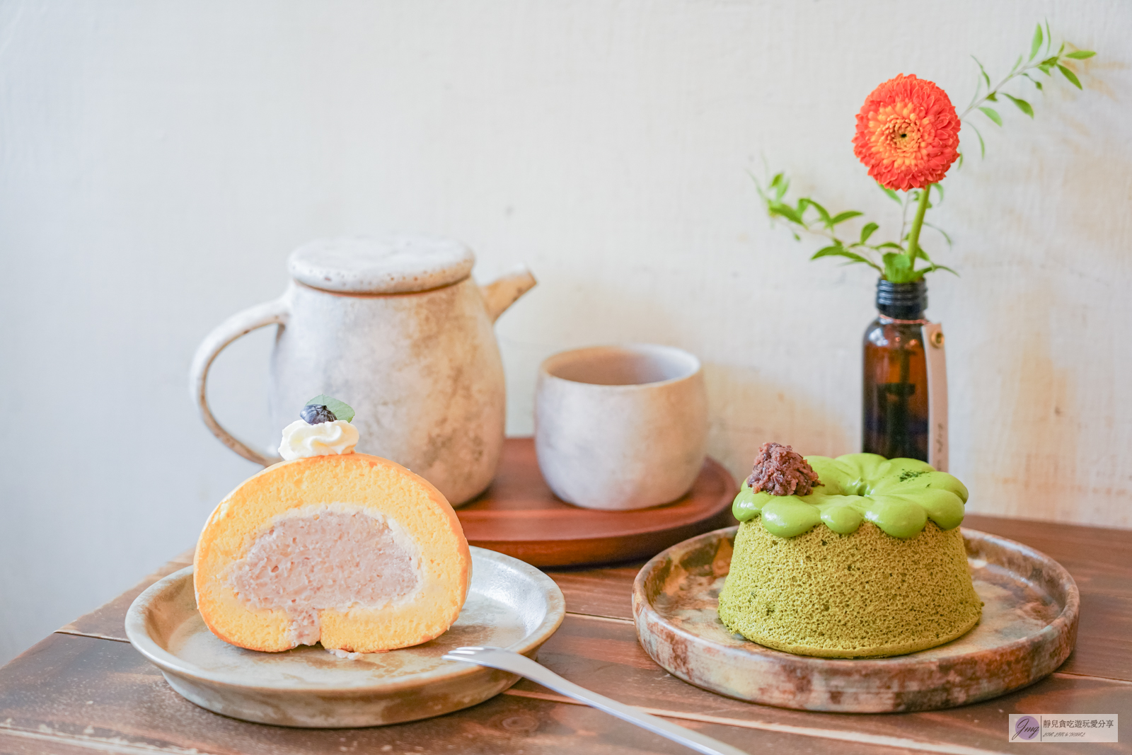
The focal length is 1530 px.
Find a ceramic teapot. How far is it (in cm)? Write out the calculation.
Pixel: (388, 352)
Edges: (235, 315), (503, 393)
Size in pixels = √((503 − 235)² + (393 − 315)²) = 279 px
Real size ≈ 12.7 cm
Distance from the camera = focal length × real size / size in pixels = 1530 × 12.7 / 279 = 69.6 cm
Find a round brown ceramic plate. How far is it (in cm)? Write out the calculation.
Pixel: (860, 684)
Edges: (639, 633), (1075, 636)
Size in pixels = √((1075 − 639)² + (636 − 633)²) = 436 px
Real size ≈ 16.4 cm
Distance from the camera = focal length × real size / size in pixels = 1530 × 16.4 / 436 = 57.6 cm
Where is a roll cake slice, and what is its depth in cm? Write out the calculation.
Pixel: (332, 558)
Edges: (194, 565), (468, 549)
Size in pixels = √((468 − 194)² + (565 − 549)²) = 274 px
Real size ≈ 10.7 cm
Distance from the camera = focal length × real size / size in pixels = 1530 × 10.7 / 274 = 59.7 cm
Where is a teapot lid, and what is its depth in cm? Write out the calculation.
Pixel: (380, 265)
Edges: (288, 265), (473, 262)
Size in pixels = √((473 − 288)² + (265 − 262)²) = 185 px
Real size ≈ 8.5 cm
Distance from the camera = focal length × real size / size in pixels = 1530 × 8.5 / 185 = 70.3 cm
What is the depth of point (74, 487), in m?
0.933
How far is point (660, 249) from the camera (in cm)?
78.3
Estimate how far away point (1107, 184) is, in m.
0.704
